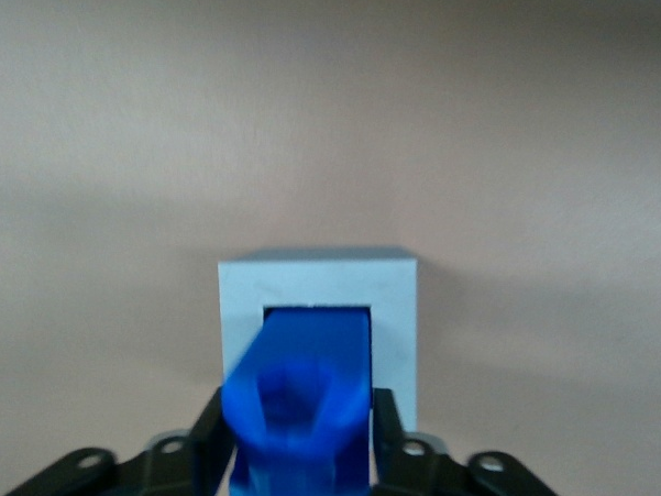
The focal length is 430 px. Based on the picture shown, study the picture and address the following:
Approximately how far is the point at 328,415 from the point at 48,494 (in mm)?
70

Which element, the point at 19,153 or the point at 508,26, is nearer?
the point at 508,26

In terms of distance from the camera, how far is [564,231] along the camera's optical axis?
25.2 cm

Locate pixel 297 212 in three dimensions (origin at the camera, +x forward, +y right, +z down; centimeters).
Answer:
(26.3, -2.0, -2.2)

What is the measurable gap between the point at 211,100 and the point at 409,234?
0.482 feet

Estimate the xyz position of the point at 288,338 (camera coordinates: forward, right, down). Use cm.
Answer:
(16.4, -1.6, 3.5)

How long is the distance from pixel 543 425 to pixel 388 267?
16.9 centimetres

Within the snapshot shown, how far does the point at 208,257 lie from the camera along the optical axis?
10.61 inches

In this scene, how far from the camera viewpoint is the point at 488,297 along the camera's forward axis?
25.8 cm

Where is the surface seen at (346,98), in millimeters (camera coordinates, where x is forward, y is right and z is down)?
(256, 10, -90)

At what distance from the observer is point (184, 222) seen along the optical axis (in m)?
0.269

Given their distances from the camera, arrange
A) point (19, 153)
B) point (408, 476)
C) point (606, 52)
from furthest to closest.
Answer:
point (19, 153) → point (606, 52) → point (408, 476)

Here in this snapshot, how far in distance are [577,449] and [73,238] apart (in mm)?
350

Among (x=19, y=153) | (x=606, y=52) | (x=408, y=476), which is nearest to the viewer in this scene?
(x=408, y=476)

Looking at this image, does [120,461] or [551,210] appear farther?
[120,461]

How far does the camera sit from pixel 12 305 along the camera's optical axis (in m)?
0.282

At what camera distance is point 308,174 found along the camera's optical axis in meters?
0.261

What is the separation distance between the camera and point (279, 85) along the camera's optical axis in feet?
0.847

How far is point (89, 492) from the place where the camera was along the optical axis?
9.5cm

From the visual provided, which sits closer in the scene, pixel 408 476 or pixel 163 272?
pixel 408 476

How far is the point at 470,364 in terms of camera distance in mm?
262

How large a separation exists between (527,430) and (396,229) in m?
0.152

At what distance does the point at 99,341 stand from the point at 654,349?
0.352 metres
